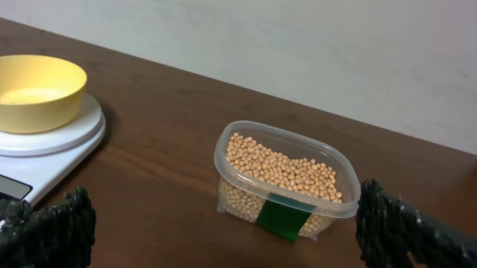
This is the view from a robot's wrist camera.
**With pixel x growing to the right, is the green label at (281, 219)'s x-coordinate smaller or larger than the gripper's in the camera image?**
larger

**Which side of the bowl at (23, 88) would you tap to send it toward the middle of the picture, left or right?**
left

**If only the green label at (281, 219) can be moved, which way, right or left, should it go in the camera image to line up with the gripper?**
left

